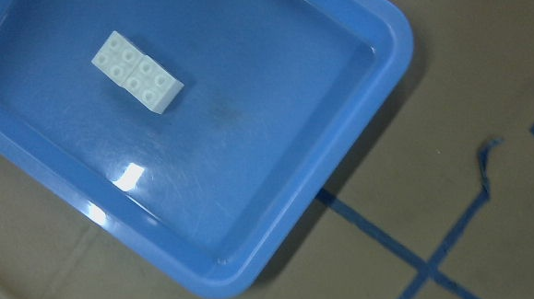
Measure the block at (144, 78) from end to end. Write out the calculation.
True size ≈ 6.8 cm
Opposite edges: (102, 46), (172, 100)
Apparent size = √((172 - 102)² + (100 - 46)²) = 88 px
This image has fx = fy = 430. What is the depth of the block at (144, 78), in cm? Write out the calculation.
Depth = focal length · true size / apparent size = 430 · 6.8 / 88 = 33.2 cm
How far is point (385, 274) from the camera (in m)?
0.351
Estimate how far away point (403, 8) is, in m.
0.338
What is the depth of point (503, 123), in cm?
33.6
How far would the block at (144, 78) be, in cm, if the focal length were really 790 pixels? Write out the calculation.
Depth = focal length · true size / apparent size = 790 · 6.8 / 88 = 61.0 cm
